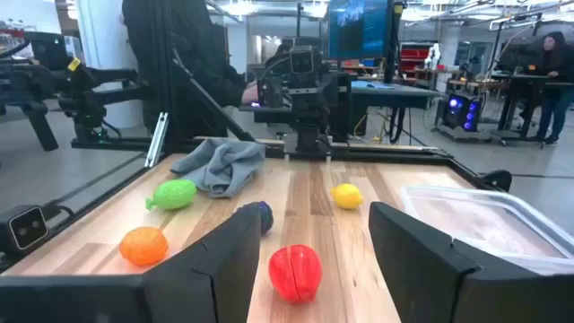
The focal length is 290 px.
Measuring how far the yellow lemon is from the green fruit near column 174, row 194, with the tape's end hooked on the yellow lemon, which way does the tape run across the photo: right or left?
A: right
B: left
B
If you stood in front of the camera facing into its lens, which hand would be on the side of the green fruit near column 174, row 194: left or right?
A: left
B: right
B
